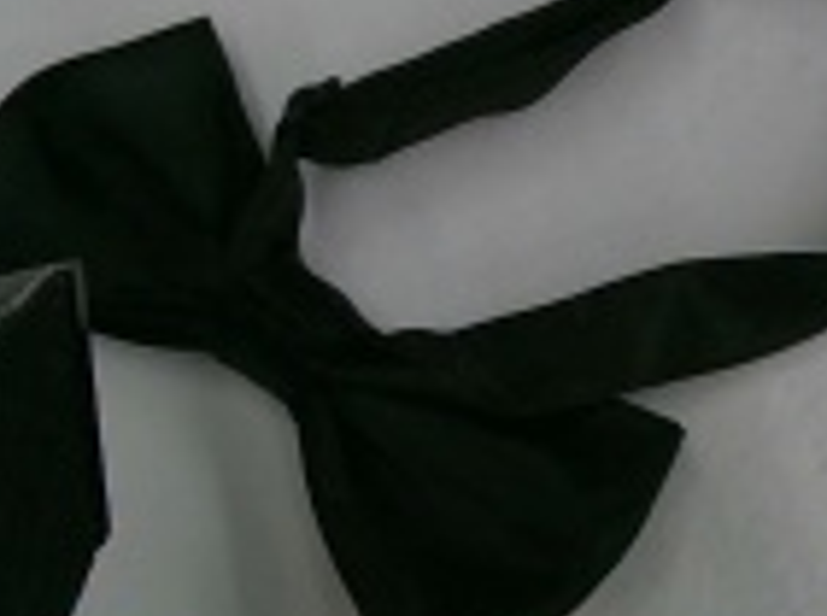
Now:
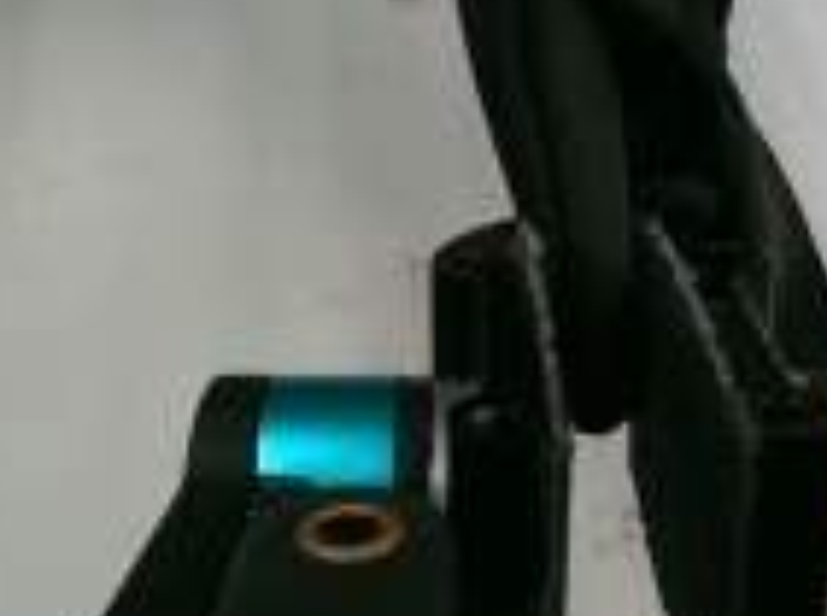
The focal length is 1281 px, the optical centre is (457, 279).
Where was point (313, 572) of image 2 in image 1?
on the gripper
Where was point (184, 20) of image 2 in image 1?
out of view
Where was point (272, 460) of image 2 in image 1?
on the gripper
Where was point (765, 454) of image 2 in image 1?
on the gripper
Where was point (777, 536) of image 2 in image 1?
on the gripper
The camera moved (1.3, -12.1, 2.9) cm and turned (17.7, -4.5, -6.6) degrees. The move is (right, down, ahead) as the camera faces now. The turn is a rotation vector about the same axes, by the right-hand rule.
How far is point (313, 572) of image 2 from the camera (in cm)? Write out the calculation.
In image 1: it moves with the camera, so can't triangulate
Depth by eye ~ 6.5 cm
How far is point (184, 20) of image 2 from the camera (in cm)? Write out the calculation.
In image 1: out of view, so can't triangulate
Depth by eye ~ 32.9 cm
